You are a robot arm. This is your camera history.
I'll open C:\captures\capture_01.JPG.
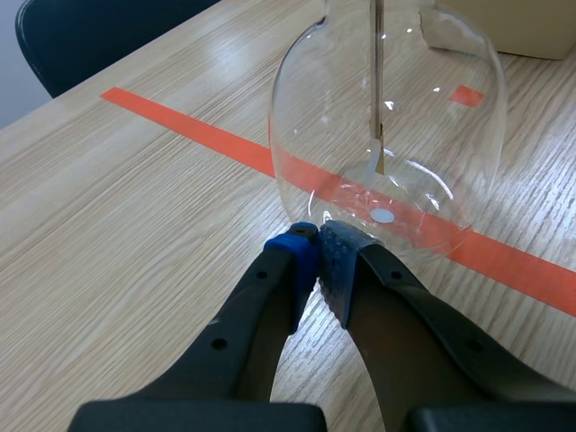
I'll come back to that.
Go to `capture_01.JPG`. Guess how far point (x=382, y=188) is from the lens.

around 195 millimetres

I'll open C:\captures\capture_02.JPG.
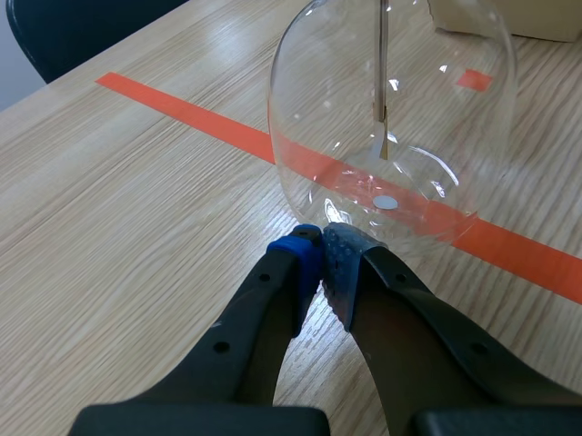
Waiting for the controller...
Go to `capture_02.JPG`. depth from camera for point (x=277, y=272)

around 94 millimetres

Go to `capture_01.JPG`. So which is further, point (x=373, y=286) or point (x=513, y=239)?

point (x=513, y=239)

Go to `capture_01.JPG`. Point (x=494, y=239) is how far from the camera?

around 162 millimetres

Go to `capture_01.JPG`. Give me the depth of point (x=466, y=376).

around 60 millimetres

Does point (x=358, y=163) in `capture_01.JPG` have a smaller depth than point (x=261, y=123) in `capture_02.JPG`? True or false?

true

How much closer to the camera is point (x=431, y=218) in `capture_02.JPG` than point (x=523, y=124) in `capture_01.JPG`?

37 millimetres

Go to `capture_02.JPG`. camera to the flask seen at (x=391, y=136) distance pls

around 210 millimetres

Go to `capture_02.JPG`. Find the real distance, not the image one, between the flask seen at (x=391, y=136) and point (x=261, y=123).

around 90 millimetres

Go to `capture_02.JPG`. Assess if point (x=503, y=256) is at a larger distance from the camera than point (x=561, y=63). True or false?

false

